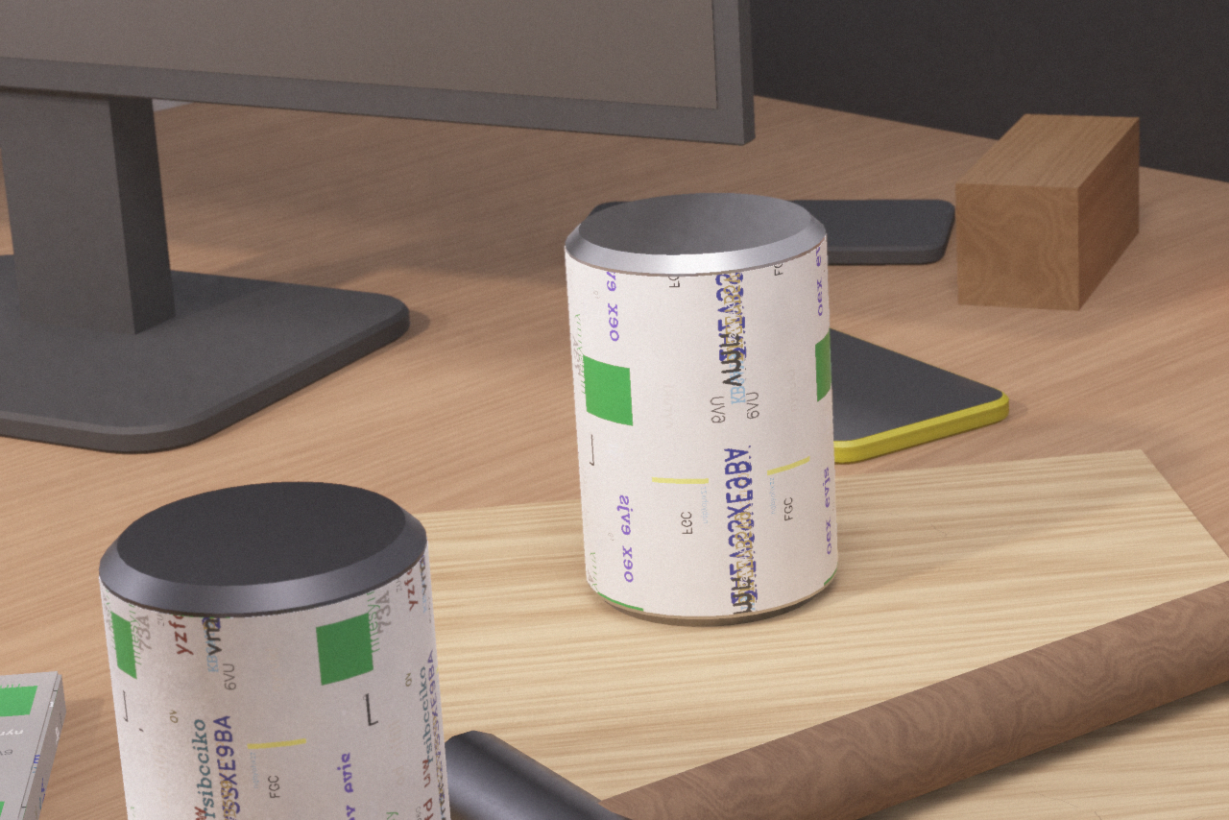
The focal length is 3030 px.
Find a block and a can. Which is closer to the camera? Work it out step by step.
Block: at (1048, 211), depth ≈ 112.3 cm
Can: at (704, 406), depth ≈ 83.7 cm
Compare the depths: 83.7 < 112.3
Answer: can
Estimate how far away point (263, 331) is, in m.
1.131
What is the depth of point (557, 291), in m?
1.195
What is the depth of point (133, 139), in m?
1.123
